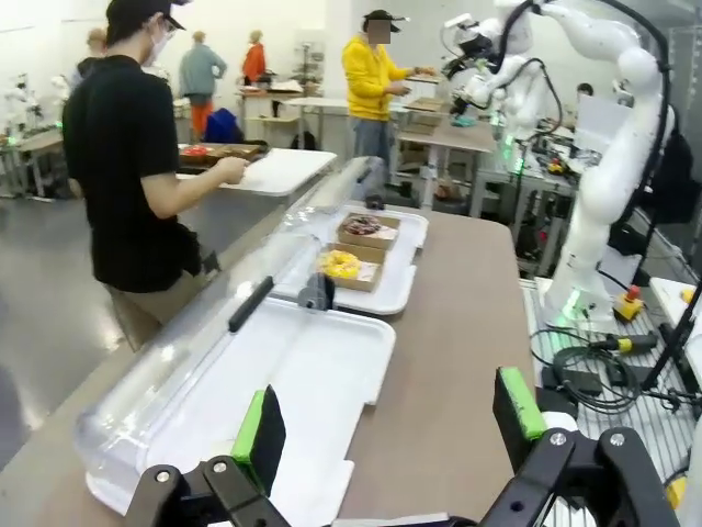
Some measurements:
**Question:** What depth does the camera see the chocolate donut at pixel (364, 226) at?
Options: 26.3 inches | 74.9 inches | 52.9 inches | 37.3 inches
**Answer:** 37.3 inches

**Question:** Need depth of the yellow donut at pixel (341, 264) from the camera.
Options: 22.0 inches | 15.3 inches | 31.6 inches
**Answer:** 31.6 inches

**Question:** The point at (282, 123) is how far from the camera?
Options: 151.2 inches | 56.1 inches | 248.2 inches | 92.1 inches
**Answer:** 151.2 inches

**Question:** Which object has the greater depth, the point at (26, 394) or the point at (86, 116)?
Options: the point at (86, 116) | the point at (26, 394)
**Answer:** the point at (26, 394)

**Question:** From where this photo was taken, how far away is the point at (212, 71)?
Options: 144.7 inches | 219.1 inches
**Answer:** 144.7 inches

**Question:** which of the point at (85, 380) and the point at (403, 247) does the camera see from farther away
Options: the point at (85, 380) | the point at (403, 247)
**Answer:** the point at (85, 380)

